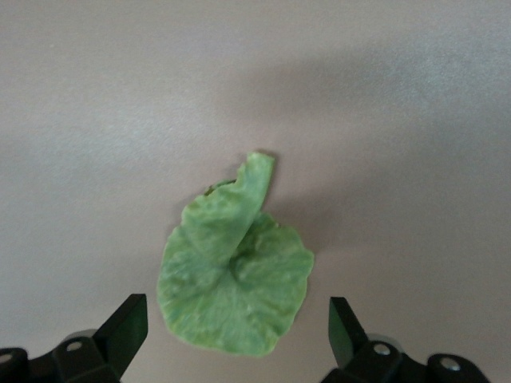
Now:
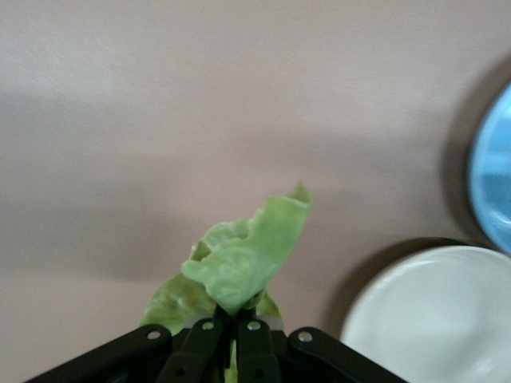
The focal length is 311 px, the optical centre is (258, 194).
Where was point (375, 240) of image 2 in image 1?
out of view
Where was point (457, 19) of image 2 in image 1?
out of view
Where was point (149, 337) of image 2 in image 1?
on the gripper
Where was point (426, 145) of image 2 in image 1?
out of view
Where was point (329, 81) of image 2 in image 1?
out of view
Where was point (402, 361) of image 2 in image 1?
out of view
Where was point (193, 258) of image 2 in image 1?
moved
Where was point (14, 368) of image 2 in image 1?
out of view
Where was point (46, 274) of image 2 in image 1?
out of view
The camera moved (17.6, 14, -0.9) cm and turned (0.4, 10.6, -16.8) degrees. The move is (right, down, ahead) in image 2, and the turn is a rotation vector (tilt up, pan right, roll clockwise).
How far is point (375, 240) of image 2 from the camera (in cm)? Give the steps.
In image 1: out of view, so can't triangulate
Depth ≈ 29.0 cm
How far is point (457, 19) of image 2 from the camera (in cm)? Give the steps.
In image 1: out of view, so can't triangulate
Depth ≈ 24.6 cm
